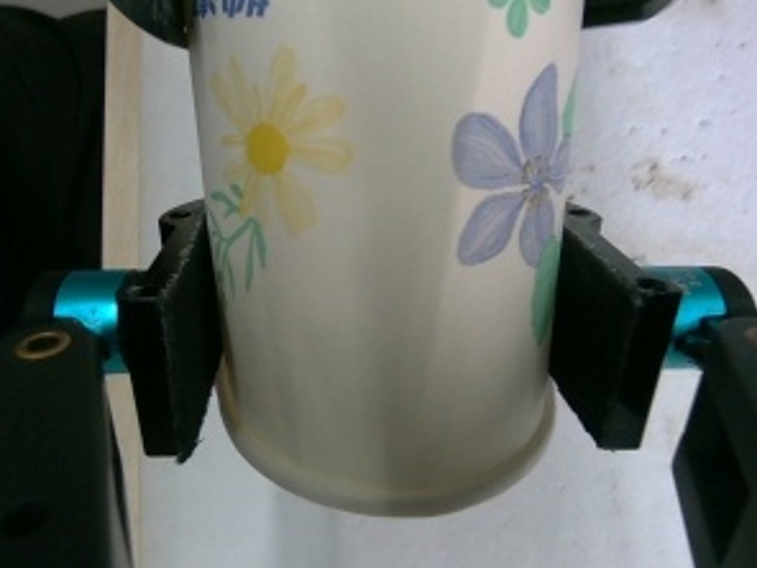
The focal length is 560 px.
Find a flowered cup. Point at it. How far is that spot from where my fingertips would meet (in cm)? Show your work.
Where the fingertips would meet: pixel (373, 300), depth ≈ 11.2 cm
Flowered cup: pixel (384, 70), depth ≈ 6.5 cm
Ahead = object depth − fingertip depth = 6.5 − 11.2 = -4.7 cm
Right of the fingertips ≈ -0.2 cm
Down from the fingertips ≈ -3.0 cm
Total distance = √(ahead² + right² + down²) = √((-4.7)² + (-0.2)² + (-3.0)²) = 5.6 cm
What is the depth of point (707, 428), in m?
0.070
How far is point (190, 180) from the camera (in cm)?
18.6
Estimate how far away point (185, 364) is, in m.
0.082
